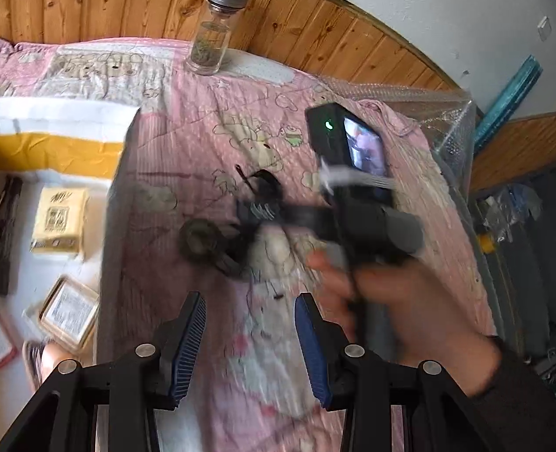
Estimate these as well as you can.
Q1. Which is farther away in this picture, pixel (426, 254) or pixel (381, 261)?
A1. Pixel (426, 254).

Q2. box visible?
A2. Yes.

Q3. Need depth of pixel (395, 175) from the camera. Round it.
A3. 51 cm.

